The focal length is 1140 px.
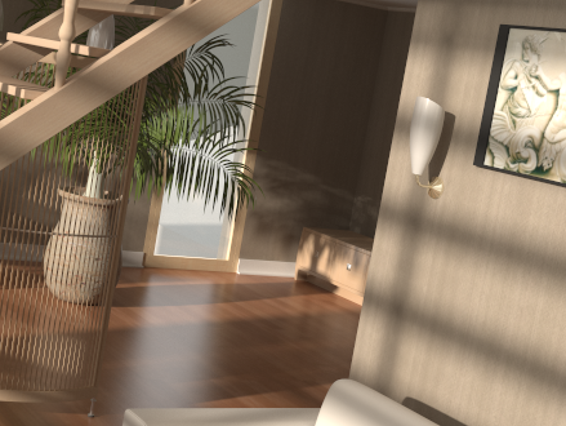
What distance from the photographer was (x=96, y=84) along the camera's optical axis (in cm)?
372

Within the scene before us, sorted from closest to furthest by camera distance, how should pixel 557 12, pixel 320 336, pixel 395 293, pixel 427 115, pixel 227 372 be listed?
pixel 557 12
pixel 427 115
pixel 395 293
pixel 227 372
pixel 320 336

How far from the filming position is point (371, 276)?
4458 mm

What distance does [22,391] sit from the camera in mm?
4989

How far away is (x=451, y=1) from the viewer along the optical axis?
4193mm

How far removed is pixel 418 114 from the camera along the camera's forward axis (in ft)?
13.3

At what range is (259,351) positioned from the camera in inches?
279

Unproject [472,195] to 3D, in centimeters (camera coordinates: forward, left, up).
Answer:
(403, -65, 6)

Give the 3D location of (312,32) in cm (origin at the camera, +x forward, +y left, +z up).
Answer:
(954, -24, 150)

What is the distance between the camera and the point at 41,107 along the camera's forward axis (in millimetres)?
3631

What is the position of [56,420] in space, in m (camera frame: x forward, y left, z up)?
(5.15, 1.03, -0.94)

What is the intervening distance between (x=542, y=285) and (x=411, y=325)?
641 mm

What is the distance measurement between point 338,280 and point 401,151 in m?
4.96

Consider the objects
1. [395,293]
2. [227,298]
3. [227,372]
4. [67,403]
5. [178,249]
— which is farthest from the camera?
[178,249]

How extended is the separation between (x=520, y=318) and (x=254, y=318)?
4322 mm

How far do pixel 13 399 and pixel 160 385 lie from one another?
1.15m

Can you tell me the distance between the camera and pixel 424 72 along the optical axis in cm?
429

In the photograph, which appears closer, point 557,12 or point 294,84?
point 557,12

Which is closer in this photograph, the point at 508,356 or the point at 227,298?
the point at 508,356

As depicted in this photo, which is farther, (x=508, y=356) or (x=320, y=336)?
(x=320, y=336)

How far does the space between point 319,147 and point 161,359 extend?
372 centimetres

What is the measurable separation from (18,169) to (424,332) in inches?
194

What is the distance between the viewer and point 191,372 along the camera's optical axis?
6345 millimetres
